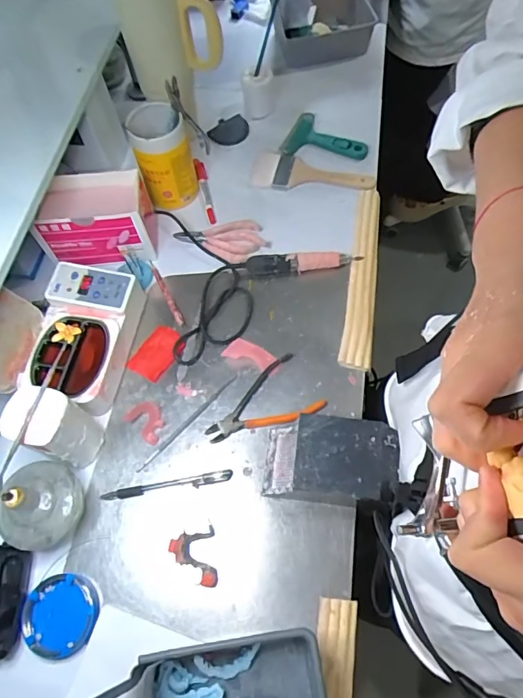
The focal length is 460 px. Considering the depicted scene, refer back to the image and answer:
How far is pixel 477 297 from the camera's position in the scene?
0.791 feet

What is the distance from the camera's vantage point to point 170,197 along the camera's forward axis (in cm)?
72.1

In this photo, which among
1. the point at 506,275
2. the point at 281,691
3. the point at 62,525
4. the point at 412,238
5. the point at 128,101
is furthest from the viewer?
the point at 412,238

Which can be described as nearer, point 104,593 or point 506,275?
point 506,275

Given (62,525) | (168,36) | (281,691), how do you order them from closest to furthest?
(281,691), (62,525), (168,36)

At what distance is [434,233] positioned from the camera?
157.2 cm

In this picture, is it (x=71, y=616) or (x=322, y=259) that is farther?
(x=322, y=259)

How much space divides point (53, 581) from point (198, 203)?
55.8 centimetres

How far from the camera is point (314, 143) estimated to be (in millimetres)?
786

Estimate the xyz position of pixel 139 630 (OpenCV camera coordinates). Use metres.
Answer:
(-0.131, 0.302, 0.497)

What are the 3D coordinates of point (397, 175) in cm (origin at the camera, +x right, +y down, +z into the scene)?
(41.8, -53.2, 142.4)

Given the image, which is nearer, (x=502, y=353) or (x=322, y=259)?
(x=502, y=353)

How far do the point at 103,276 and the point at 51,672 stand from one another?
0.459 meters

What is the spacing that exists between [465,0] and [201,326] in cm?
95.9

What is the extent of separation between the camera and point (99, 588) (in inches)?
20.40

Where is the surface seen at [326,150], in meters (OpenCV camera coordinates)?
(0.110, -0.335, 0.779)

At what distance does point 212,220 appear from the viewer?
750mm

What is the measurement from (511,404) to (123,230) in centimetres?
56.1

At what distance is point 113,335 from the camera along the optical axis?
60.4 centimetres

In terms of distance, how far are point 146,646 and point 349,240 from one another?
0.604 metres

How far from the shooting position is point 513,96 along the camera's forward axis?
28.7cm

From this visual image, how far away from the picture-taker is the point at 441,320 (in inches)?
22.47

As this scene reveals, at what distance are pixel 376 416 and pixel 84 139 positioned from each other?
60.0 cm
